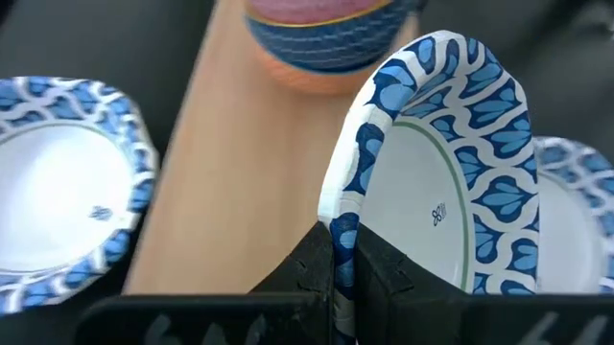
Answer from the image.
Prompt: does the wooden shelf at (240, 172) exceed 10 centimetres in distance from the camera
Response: Yes

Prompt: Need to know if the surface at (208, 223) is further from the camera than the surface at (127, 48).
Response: No

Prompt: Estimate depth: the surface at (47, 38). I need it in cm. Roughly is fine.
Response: 31 centimetres.

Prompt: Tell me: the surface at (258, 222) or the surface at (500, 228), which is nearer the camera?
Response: Pretty sure it's the surface at (500, 228).

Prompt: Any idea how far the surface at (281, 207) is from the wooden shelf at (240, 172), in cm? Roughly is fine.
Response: Looks like 4 centimetres.

